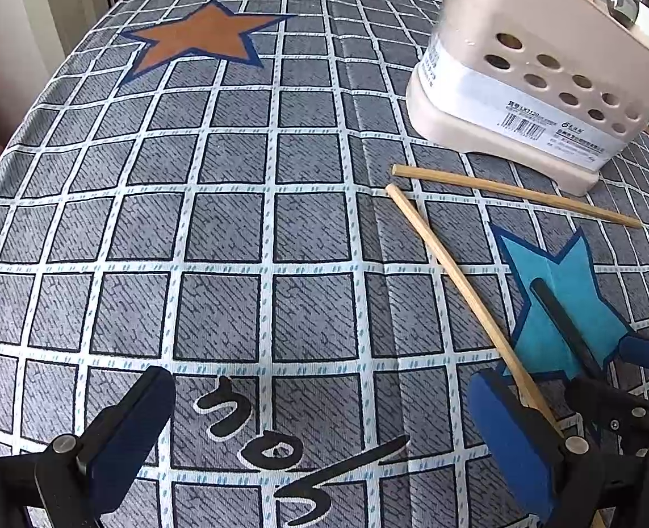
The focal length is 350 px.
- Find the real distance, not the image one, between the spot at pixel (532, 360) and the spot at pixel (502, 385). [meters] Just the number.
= 0.072
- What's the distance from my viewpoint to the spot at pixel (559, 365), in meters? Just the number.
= 0.147
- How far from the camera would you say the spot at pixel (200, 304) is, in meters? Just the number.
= 0.138
